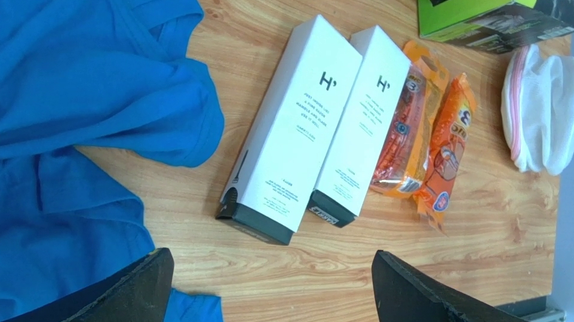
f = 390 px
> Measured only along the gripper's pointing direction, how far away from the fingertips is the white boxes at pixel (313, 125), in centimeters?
16.2 cm.
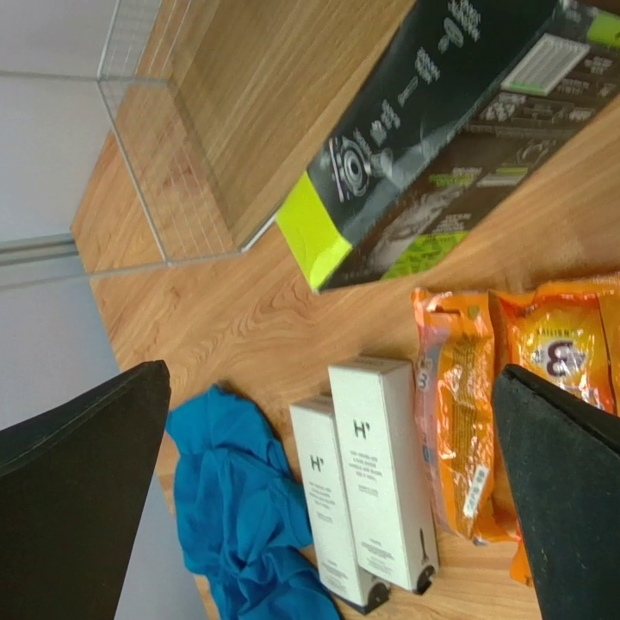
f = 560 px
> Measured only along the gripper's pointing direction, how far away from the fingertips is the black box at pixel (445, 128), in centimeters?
11.2 cm.
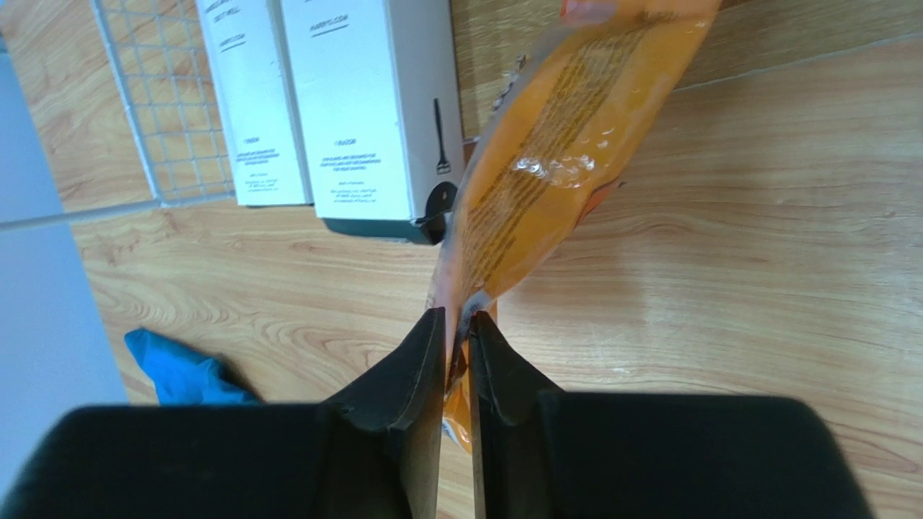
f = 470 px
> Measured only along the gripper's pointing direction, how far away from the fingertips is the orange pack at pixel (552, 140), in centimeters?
1.8 cm.
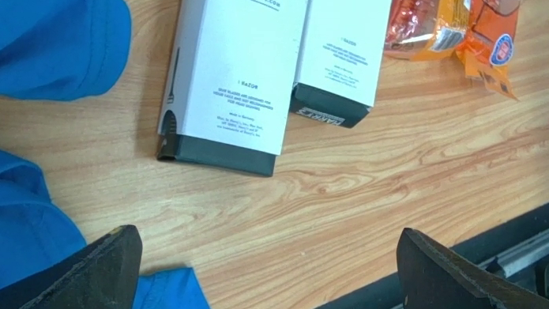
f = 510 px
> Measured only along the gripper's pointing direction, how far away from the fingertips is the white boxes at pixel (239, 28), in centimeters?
12.8 cm.
